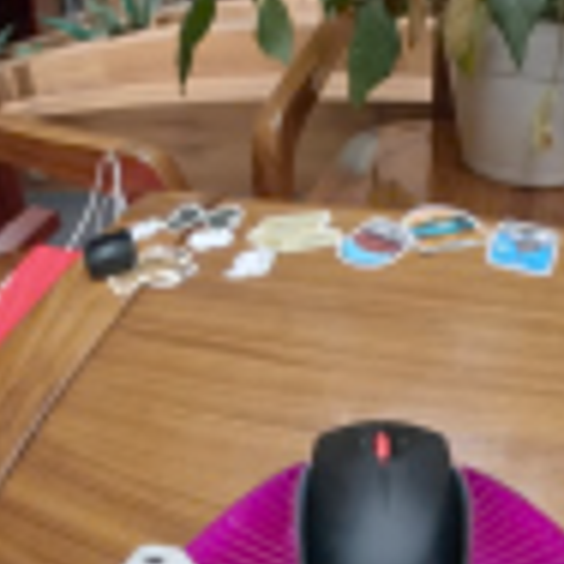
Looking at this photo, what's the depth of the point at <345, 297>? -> 327 millimeters
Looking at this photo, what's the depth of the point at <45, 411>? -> 273 millimeters
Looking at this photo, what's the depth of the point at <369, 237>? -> 381 millimeters
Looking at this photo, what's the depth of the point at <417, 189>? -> 787 millimeters
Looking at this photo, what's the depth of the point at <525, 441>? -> 221 millimeters
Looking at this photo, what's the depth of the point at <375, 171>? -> 856 millimeters
